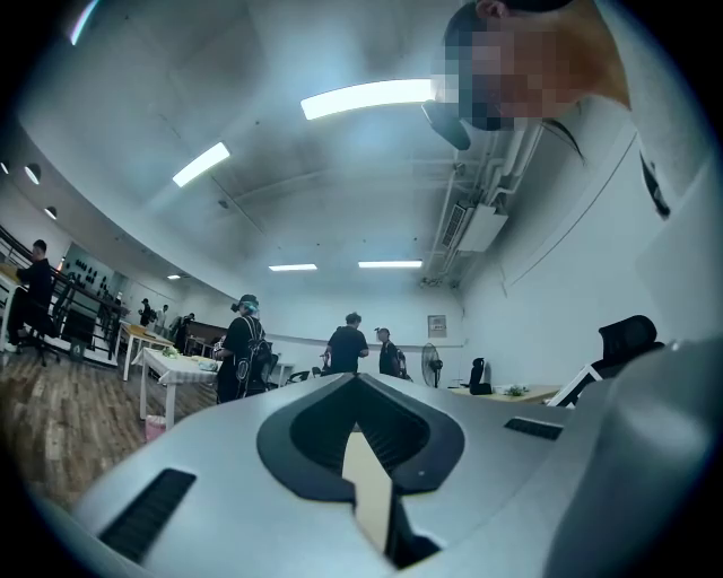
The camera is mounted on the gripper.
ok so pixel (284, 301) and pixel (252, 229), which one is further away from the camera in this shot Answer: pixel (284, 301)
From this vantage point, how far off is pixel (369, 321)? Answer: approx. 4.43 metres
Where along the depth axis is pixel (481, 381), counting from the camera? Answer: approx. 2.72 metres
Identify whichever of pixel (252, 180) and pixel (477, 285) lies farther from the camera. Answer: pixel (477, 285)
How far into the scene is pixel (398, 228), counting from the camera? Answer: approx. 3.23 metres
